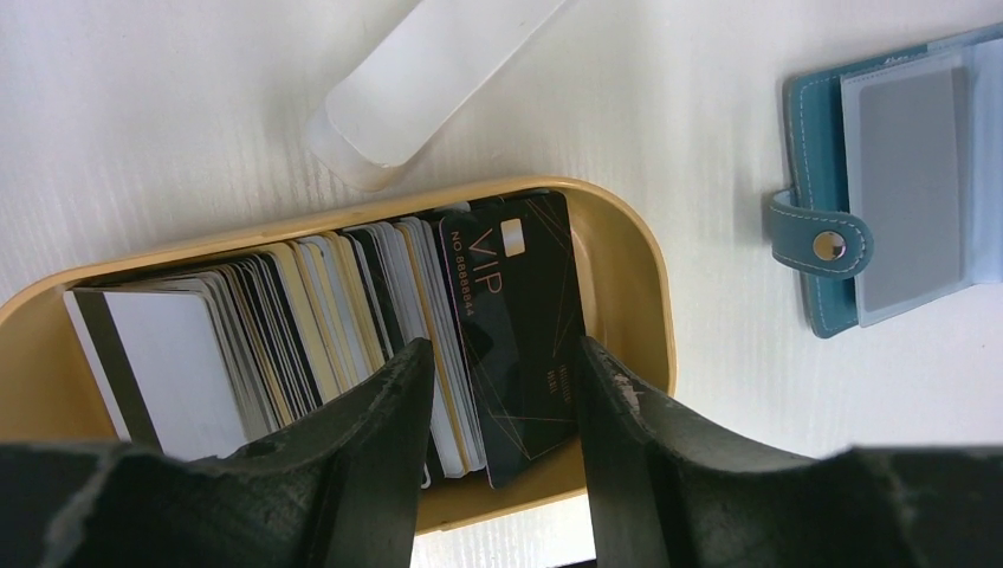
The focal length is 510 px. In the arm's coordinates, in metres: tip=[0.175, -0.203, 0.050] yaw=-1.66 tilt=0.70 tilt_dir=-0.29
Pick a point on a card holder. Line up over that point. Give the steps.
Card holder: pixel (886, 219)
Where the gripper would land: (499, 342)
Offset right in the image: about 0.153 m
Offset up in the image: about 0.034 m
Image right, in the arm's axes = (cos(yaw), sin(yaw)) = (cos(-1.66), sin(-1.66)) = (-0.089, -0.996)
Image up, in the arm's axes = (-sin(yaw), cos(yaw)) = (0.996, -0.089)
Move = offset right * image right + offset up * image up = 0.153 * (-0.089, -0.996) + 0.034 * (0.996, -0.089) = (0.020, -0.155) m
Target = tip + move = (0.175, -0.203) + (0.020, -0.155) = (0.195, -0.358) m
Distance to move = sqrt(0.020^2 + (-0.155)^2) = 0.156 m
Already lined up (within 0.02 m)? 0.156 >= 0.02, so no
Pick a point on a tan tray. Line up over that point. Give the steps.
Tan tray: pixel (50, 399)
Where the gripper would land: (499, 342)
Offset right in the image: about -0.128 m
Offset up in the image: about -0.011 m
Image right, in the arm's axes = (cos(yaw), sin(yaw)) = (cos(-1.66), sin(-1.66)) = (-0.089, -0.996)
Image up, in the arm's axes = (-sin(yaw), cos(yaw)) = (0.996, -0.089)
Move = offset right * image right + offset up * image up = -0.128 * (-0.089, -0.996) + (-0.011) * (0.996, -0.089) = (0.000, 0.128) m
Target = tip + move = (0.175, -0.203) + (0.000, 0.128) = (0.175, -0.075) m
Distance to move = sqrt(0.000^2 + 0.128^2) = 0.128 m
Already lined up (within 0.02 m)? 0.128 >= 0.02, so no
